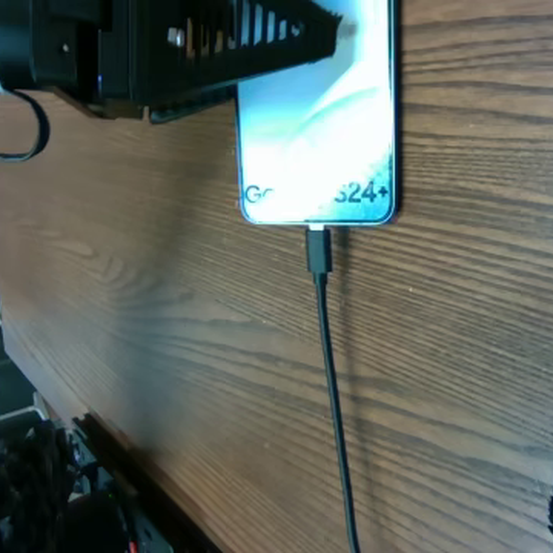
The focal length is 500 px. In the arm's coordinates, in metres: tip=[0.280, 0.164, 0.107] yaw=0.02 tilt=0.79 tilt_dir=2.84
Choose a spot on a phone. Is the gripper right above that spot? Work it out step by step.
Phone: at (318, 122)
Where the gripper would land: (549, 326)
Offset right in the picture ≈ -0.103 m
Offset up in the picture ≈ 0.075 m
Picture right, in the arm's axes = (cos(yaw), sin(yaw)) = (cos(0.02), sin(0.02)) = (1.000, 0.020)
Picture up, in the arm's axes = (-sin(yaw), cos(yaw)) = (-0.020, 1.000)
Move = offset right × picture right + offset up × picture up = -0.103 × (1.000, 0.020) + 0.075 × (-0.020, 1.000) = (-0.104, 0.073) m
Goal = tip + move = (0.280, 0.164) + (-0.104, 0.073) = (0.176, 0.237) m
Length of the move = √((-0.104)² + 0.073²) = 0.127 m
Lined up (within 0.02 m)? 0.127 ≥ 0.02, so no
